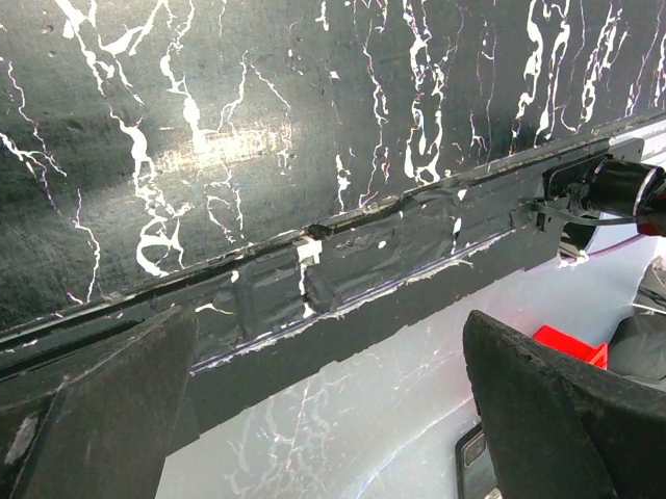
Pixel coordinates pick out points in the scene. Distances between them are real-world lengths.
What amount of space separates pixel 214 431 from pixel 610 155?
51.0 centimetres

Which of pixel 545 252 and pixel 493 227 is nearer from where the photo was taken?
pixel 493 227

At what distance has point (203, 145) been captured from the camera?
10.22 inches

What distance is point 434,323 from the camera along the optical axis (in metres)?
0.450

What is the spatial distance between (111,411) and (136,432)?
0.049ft

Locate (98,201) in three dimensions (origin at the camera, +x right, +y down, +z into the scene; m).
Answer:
(-0.125, -0.026, 0.238)

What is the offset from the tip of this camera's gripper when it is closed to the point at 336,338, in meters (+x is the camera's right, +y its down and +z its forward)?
(0.005, 0.054, 0.227)

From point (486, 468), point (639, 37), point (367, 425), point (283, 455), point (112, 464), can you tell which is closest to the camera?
point (112, 464)

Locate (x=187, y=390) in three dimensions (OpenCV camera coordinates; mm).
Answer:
(-100, 97, 309)

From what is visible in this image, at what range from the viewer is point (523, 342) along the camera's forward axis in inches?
4.10

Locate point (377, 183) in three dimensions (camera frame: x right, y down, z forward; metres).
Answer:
(0.034, -0.050, 0.344)

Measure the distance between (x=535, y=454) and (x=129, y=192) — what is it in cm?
22.9

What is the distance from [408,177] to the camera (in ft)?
1.183

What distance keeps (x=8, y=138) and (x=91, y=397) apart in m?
0.180

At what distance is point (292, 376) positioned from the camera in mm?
363

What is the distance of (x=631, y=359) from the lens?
709 millimetres

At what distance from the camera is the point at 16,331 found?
0.237 metres

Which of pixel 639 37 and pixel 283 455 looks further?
pixel 639 37

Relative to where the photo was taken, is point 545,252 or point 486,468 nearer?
point 545,252

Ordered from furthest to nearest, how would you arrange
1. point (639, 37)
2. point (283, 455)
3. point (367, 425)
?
point (639, 37) > point (367, 425) > point (283, 455)

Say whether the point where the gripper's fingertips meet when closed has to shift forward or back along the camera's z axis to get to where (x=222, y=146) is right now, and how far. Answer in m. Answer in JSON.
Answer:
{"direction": "forward", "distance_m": 0.117}

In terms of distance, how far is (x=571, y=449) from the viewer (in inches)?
3.09

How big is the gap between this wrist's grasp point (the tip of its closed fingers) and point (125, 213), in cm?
15.6

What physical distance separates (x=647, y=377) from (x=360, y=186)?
2.144ft

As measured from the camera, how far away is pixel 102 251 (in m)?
0.248

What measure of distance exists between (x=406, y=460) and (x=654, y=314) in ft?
1.747

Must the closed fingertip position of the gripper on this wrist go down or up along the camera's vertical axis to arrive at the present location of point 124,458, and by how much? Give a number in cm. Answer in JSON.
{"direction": "down", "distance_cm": 2.6}
